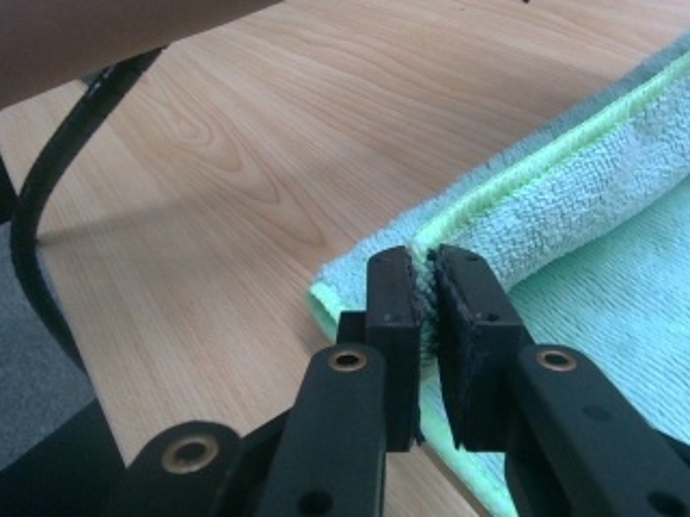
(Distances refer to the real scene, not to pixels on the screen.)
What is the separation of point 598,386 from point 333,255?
0.461 feet

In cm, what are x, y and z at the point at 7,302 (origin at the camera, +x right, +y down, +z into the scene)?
(-82.6, 10.9, 121.6)

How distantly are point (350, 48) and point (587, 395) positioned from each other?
0.31m

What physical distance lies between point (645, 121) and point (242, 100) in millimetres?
231

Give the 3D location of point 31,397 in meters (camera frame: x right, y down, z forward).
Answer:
(-0.639, 0.285, 1.009)

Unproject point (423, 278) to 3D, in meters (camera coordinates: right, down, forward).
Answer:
(0.019, 0.005, 0.109)

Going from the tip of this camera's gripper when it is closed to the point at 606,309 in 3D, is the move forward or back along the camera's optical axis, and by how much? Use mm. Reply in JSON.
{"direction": "forward", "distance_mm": 39}

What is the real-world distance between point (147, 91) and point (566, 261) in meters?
0.30

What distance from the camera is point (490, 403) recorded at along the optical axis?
0.07 meters

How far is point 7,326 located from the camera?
115.9cm

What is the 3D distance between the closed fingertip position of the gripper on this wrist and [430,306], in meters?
0.01

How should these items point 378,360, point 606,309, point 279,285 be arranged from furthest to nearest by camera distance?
point 279,285
point 606,309
point 378,360

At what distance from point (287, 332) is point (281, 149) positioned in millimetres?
119

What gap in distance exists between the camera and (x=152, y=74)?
1.179ft

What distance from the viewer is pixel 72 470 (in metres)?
0.24

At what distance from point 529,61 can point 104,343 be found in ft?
0.86

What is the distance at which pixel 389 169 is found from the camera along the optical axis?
22.6cm

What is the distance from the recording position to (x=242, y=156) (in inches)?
10.21

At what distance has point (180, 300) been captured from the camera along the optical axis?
0.20 meters

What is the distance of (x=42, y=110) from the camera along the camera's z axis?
13.90 inches

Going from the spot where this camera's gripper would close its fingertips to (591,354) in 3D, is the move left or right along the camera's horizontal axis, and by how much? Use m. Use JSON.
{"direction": "right", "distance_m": 0.059}

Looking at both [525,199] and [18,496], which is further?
[18,496]

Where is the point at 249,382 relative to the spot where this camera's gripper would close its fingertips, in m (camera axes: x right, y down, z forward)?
(-0.050, 0.036, 0.051)

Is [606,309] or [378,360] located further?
[606,309]

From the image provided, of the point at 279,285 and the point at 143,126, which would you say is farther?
the point at 143,126

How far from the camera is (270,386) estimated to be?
16.0cm

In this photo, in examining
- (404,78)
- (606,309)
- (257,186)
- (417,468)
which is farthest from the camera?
(404,78)
